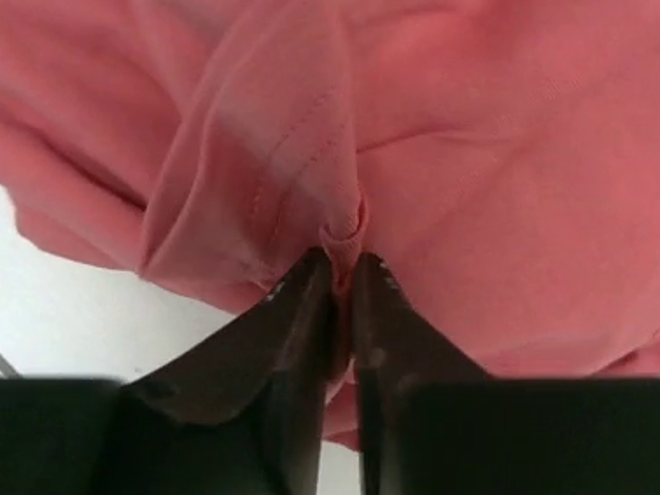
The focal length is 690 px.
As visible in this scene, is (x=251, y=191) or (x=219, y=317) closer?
(x=251, y=191)

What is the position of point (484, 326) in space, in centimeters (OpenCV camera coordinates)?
(3.8, 1.9, 17.0)

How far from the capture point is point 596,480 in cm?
3.1

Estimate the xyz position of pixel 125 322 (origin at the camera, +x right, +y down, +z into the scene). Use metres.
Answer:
(-0.073, 0.026, 0.253)

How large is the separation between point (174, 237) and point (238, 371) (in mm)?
83

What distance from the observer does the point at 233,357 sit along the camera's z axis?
9.0cm

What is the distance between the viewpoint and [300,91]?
141 mm

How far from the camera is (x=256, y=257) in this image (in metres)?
0.16

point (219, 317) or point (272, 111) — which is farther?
point (219, 317)

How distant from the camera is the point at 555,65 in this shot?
15.0 cm

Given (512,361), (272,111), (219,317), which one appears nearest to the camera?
(272,111)

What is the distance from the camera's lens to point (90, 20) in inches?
7.00

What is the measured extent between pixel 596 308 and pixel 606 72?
0.192ft

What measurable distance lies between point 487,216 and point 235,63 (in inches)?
2.69

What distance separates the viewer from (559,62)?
15.0 centimetres

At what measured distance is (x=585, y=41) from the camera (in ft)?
0.49

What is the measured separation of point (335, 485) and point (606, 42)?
0.19 meters

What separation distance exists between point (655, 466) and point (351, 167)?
11.7 cm

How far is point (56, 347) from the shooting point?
25.9 centimetres

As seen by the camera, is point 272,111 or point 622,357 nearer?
point 272,111

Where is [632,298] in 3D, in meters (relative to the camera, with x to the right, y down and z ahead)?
(0.076, 0.013, 0.169)

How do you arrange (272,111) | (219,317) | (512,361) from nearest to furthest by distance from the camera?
(272,111) < (512,361) < (219,317)
